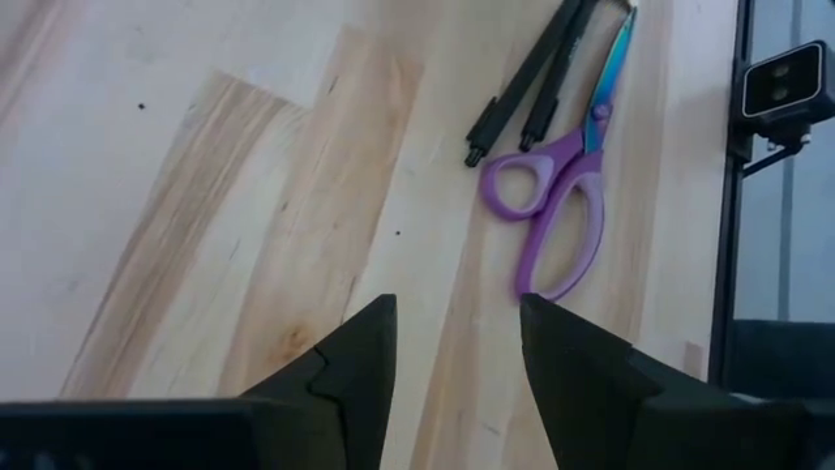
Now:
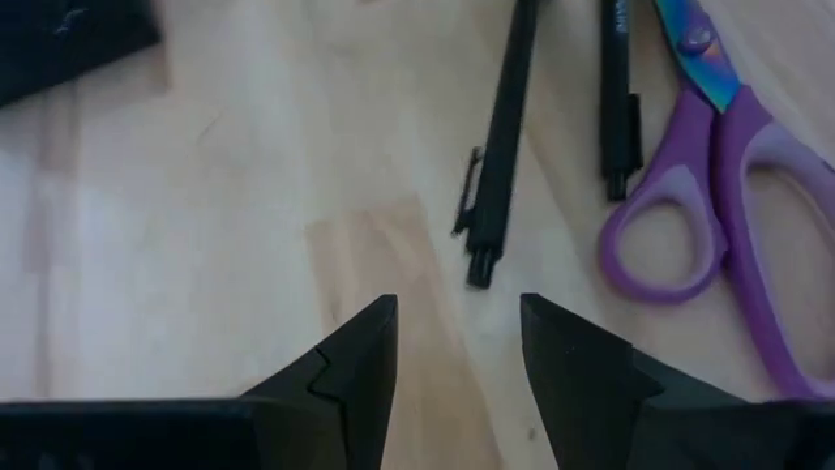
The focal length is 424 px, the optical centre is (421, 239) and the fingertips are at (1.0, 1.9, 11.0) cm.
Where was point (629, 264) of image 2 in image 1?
[497, 185]
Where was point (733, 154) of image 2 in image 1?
[573, 174]
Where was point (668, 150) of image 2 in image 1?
[552, 147]
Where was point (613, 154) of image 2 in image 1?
[534, 125]
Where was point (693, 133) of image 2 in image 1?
[567, 150]
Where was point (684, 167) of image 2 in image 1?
[552, 162]
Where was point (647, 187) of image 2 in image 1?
[532, 155]
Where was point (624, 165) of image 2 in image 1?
[537, 133]
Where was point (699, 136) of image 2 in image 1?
[568, 153]
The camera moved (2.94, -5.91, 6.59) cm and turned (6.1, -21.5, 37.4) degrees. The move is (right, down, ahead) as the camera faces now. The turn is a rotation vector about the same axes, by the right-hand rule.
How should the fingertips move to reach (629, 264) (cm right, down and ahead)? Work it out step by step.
Same point in image 1: (497, 185)
Lens distortion: small
Corrected for the turn = (497, 185) rotated by (-6.1, 21.5, -37.4) degrees = (624, 130)
Parallax in y = 130 - 264 = -134 px
Pixels from centre = 130 - 239 = -109 px
Depth = (focal length * move down - pixels from centre * move ahead) / parallax = (424 * (-5.91) - (-109) * 6.59) / (-134) = (-2505.84 - (-718.31)) / (-134) = -1787.53 / (-134) = 13.3 cm
Right of the camera = (x - centre x) * depth / focal length = (629 - 421) * 13.3 / 424 = 6.5 cm
Down from the camera = (y - centre y) * depth / focal length = (264 - 239) * 13.3 / 424 = 0.8 cm
From the fingertips = (right, down, depth) - fingertips = (6.5, 0.8, 13.3) - (1.0, 1.9, 11.0) = (5.5, -1.1, 2.3) cm
Would closing now pinch that exact spot? no
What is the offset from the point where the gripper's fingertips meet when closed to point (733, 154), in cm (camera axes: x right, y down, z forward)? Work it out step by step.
Same point in image 1: (573, 174)
Lens distortion: small
Corrected for the turn = (573, 174) rotated by (-6.1, 21.5, -37.4) degrees = (694, 59)
Parallax in y = 59 - 154 = -95 px
Pixels from centre = 59 - 239 = -180 px
Depth = (focal length * move down - pixels from centre * move ahead) / parallax = (424 * (-5.91) - (-180) * 6.59) / (-95) = (-2505.84 - (-1186.2)) / (-95) = -1319.64 / (-95) = 13.9 cm
Right of the camera: about 10.4 cm
Down from the camera: about -2.8 cm
From the fingertips = (right, down, depth) - fingertips = (10.4, -2.8, 13.9) - (1.0, 1.9, 11.0) = (9.4, -4.7, 2.9) cm
Would closing now pinch that exact spot? no
